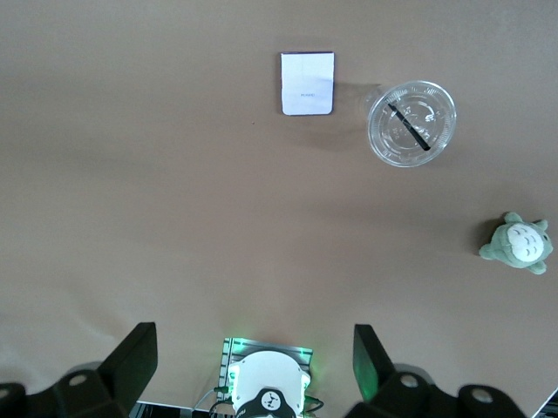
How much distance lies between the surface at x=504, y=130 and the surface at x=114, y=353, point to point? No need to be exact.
Best guess: 23 inches.

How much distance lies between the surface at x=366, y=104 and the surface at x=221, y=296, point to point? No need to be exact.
Best guess: 18 inches.

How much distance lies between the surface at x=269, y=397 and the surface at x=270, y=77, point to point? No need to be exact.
Best guess: 22 inches.

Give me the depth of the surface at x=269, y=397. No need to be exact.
Maybe 25 inches.

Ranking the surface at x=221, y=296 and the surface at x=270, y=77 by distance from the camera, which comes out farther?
The surface at x=221, y=296, I'd say.

